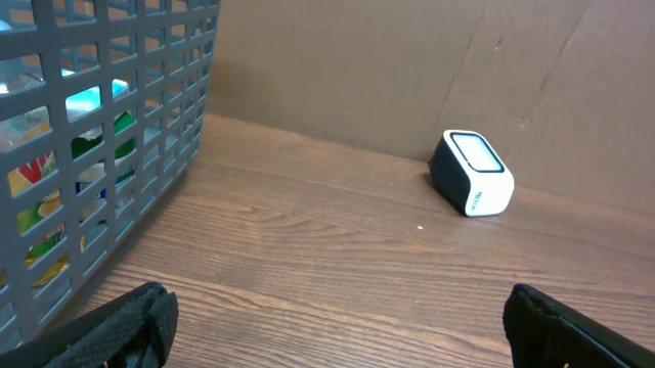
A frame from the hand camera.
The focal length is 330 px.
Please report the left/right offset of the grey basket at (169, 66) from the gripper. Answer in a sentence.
Lining my fingers up with the grey basket at (169, 66) takes a sideways move of 12.1 centimetres to the left.
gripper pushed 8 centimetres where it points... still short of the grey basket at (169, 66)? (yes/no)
Yes
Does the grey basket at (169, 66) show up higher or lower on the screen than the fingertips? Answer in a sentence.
The grey basket at (169, 66) is higher in the picture.
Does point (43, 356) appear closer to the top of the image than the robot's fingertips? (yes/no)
No.
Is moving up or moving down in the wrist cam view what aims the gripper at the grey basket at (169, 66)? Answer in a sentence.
Aiming the end effector at the grey basket at (169, 66) requires, in the camera image, a move up.
